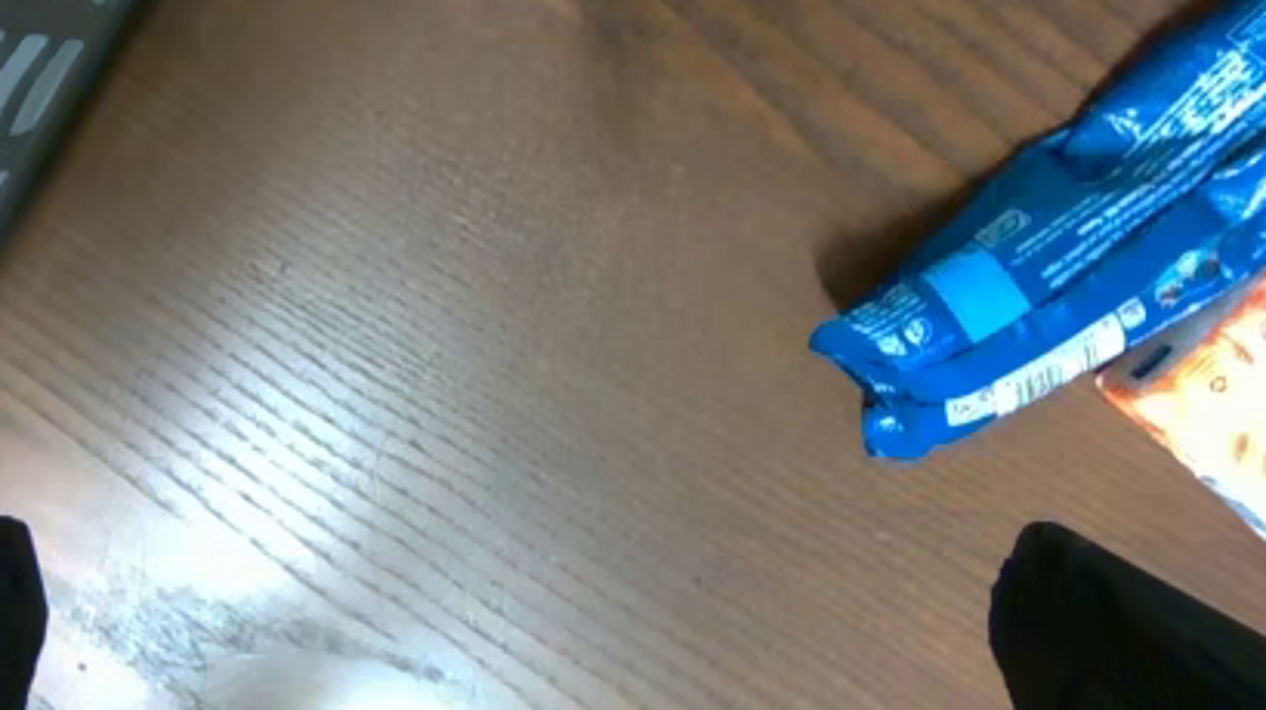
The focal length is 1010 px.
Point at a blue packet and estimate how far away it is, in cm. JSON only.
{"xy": [1165, 192], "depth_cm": 25.6}
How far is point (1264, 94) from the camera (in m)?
0.26
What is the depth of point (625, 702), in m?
0.29
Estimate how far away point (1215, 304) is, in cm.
25.6
